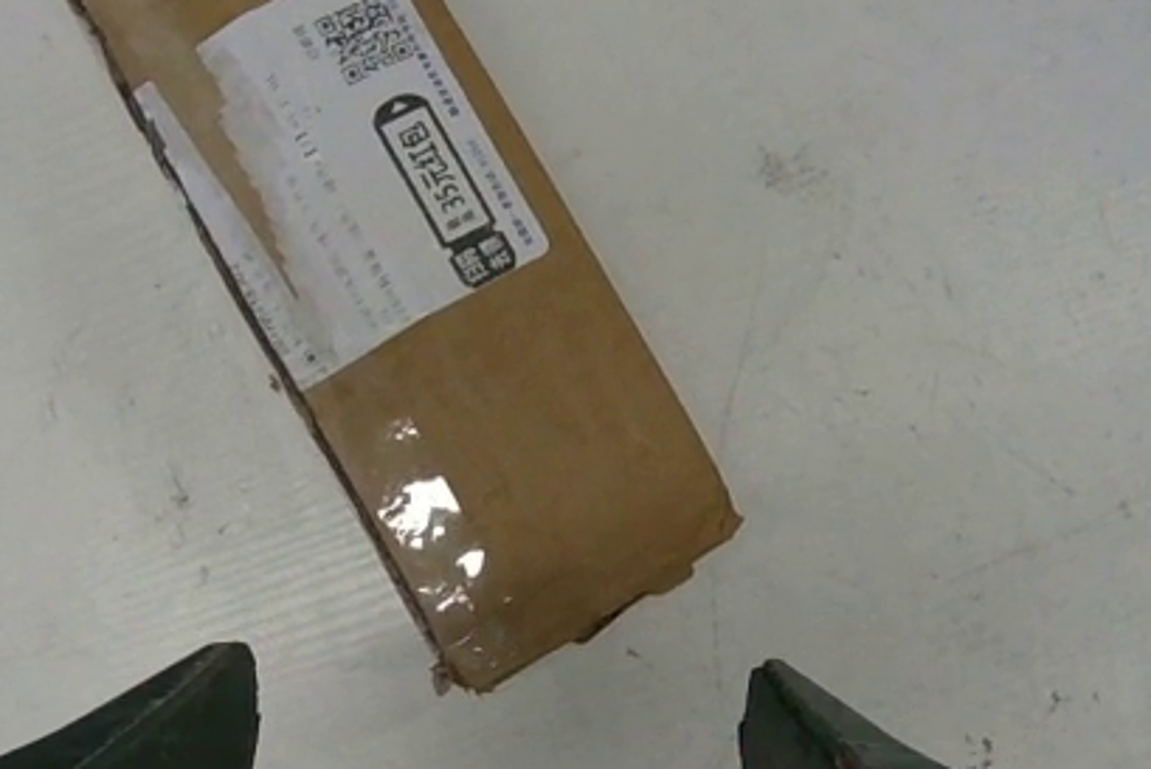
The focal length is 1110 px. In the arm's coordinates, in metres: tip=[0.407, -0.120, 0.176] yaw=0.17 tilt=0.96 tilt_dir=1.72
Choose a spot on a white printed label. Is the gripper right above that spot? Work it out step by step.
White printed label: at (398, 209)
Where the gripper would land: (504, 665)
Offset right in the image ≈ -0.023 m
Offset up in the image ≈ 0.095 m
Image right, in the arm's axes = (cos(yaw), sin(yaw)) = (cos(0.17), sin(0.17)) = (0.986, 0.169)
Image up, in the arm's axes = (-sin(yaw), cos(yaw)) = (-0.169, 0.986)
Move = offset right × image right + offset up × image up = -0.023 × (0.986, 0.169) + 0.095 × (-0.169, 0.986) = (-0.039, 0.090) m
Goal = tip + move = (0.407, -0.120) + (-0.039, 0.090) = (0.368, -0.030) m
Length of the move = √((-0.039)² + 0.090²) = 0.098 m
Lined up (within 0.02 m)? 0.098 ≥ 0.02, so no
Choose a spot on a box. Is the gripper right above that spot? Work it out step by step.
Box: at (491, 407)
Where the gripper would land: (504, 665)
Offset right in the image ≈ -0.003 m
Offset up in the image ≈ 0.053 m
Image right, in the arm's axes = (cos(yaw), sin(yaw)) = (cos(0.17), sin(0.17)) = (0.986, 0.169)
Image up, in the arm's axes = (-sin(yaw), cos(yaw)) = (-0.169, 0.986)
Move = offset right × image right + offset up × image up = -0.003 × (0.986, 0.169) + 0.053 × (-0.169, 0.986) = (-0.012, 0.052) m
Goal = tip + move = (0.407, -0.120) + (-0.012, 0.052) = (0.395, -0.068) m
Length of the move = √((-0.012)² + 0.052²) = 0.053 m
Lined up (within 0.02 m)? 0.053 ≥ 0.02, so no
